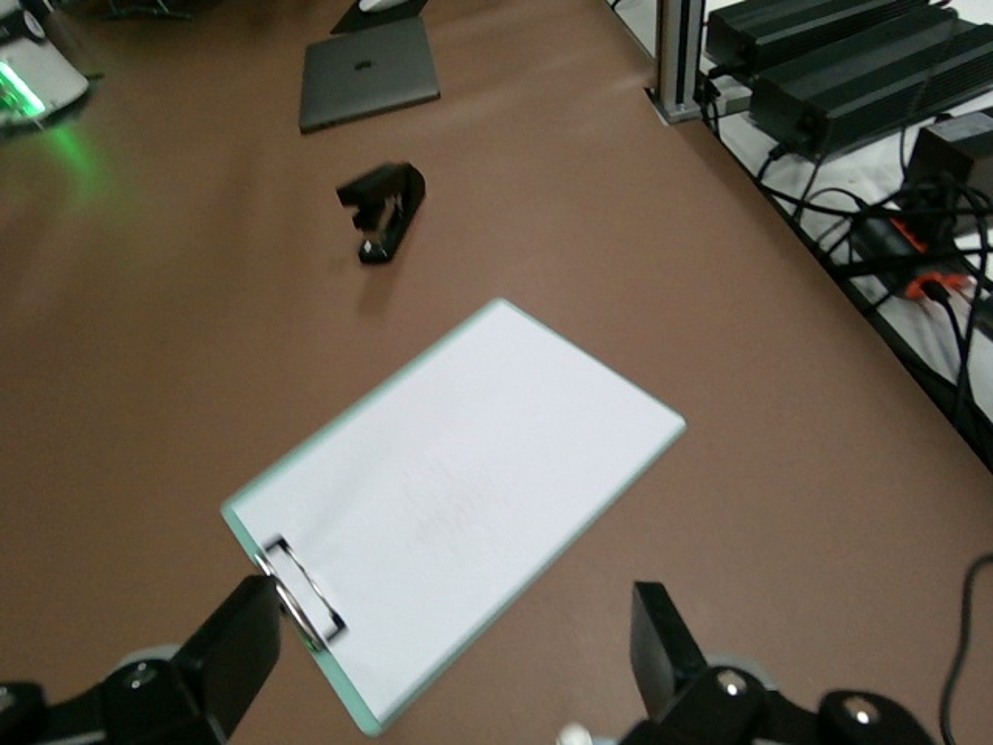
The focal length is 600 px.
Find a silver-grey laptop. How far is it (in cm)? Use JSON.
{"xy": [374, 70], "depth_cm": 94.6}
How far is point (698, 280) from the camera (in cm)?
55.8
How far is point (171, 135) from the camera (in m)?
0.946
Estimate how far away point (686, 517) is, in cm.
41.5
